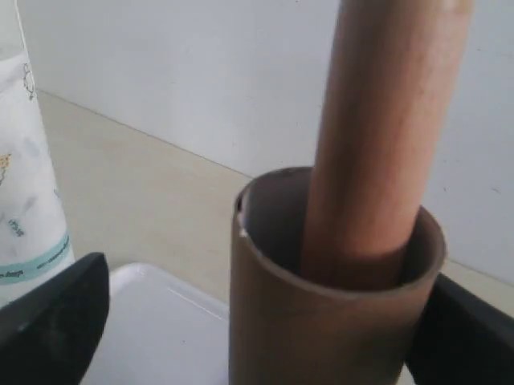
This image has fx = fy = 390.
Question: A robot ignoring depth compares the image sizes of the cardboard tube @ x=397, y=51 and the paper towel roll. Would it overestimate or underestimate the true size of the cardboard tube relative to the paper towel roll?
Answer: overestimate

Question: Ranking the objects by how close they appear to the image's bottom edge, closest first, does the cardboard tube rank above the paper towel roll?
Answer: no

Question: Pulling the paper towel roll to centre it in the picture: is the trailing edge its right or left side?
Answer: left

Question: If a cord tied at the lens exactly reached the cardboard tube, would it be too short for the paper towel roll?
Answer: yes

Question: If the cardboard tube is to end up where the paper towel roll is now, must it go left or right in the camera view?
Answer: left

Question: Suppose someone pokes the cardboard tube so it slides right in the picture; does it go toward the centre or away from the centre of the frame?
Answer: away from the centre

